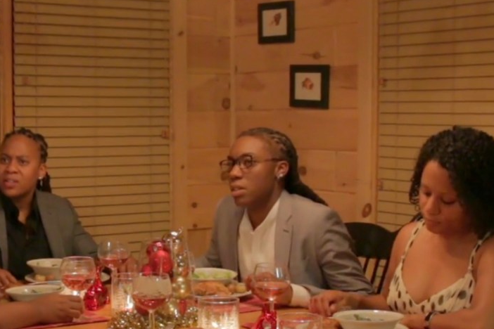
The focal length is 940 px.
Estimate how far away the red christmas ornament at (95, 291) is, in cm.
280.9
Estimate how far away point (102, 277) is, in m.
3.10
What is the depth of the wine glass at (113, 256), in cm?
296.7
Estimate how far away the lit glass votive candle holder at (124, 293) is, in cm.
267.8
